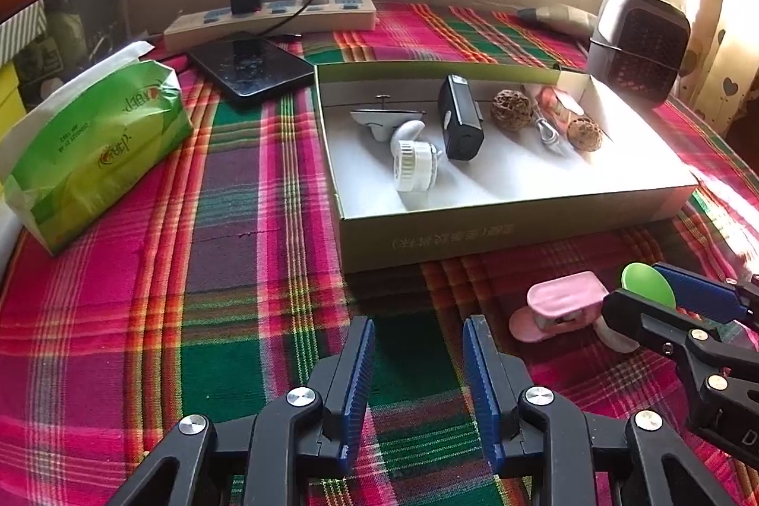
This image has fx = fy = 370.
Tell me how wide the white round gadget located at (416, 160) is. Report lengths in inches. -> The width across the white round gadget located at (416, 160) works out to 0.9 inches.
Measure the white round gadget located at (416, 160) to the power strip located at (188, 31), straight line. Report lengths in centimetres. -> The real-world distance between the white round gadget located at (416, 160) and the power strip located at (188, 31) is approximately 34.6 centimetres.
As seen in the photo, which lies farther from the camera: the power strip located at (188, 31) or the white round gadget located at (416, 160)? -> Of the two, the power strip located at (188, 31) and the white round gadget located at (416, 160), the farther is the power strip.
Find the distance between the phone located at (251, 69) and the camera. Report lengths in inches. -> The distance from the camera to the phone located at (251, 69) is 10.6 inches.
